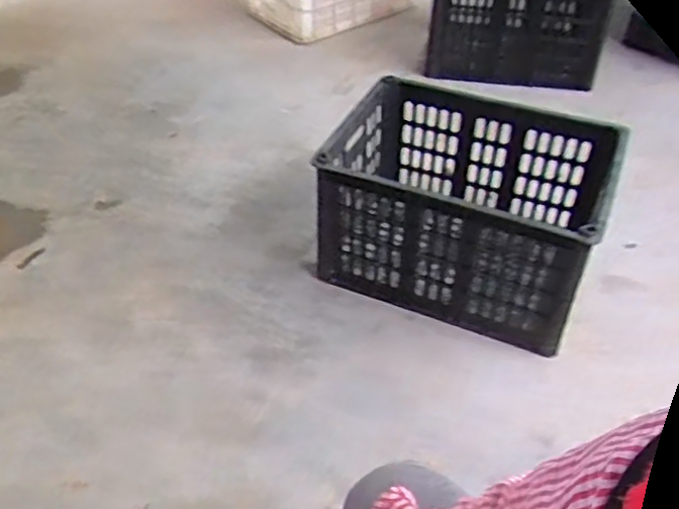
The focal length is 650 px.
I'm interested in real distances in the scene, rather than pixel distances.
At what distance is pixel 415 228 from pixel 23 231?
0.906 metres

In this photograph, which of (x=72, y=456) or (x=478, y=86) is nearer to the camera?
(x=72, y=456)

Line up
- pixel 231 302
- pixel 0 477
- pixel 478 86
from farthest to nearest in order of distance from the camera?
pixel 478 86 > pixel 231 302 > pixel 0 477

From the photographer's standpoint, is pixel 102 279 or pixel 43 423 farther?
pixel 102 279

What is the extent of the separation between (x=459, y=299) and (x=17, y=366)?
2.652ft

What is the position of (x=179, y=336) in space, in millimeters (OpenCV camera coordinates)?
(-302, 155, 1225)

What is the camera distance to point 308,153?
1617 mm

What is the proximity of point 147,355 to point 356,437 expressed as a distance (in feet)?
1.341

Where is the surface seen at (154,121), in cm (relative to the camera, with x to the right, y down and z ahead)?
(-51.2, -36.7, 179.3)

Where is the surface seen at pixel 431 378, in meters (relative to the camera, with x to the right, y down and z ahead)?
(0.162, 0.217, 1.140)

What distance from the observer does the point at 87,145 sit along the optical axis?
5.608ft

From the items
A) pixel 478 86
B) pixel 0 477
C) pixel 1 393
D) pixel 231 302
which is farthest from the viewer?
pixel 478 86

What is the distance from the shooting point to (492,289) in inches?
46.55

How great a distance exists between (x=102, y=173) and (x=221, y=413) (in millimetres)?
789

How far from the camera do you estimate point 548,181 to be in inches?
52.58

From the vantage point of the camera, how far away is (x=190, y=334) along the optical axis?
1.229 m

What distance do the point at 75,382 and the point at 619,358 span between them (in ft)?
3.151

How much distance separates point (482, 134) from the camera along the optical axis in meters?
1.328

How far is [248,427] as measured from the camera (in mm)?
1071

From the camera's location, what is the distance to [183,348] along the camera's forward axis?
1.194 m

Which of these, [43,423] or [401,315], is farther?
[401,315]

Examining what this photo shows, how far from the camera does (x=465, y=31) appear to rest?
209.7 cm

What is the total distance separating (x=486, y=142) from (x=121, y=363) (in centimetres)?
82.8
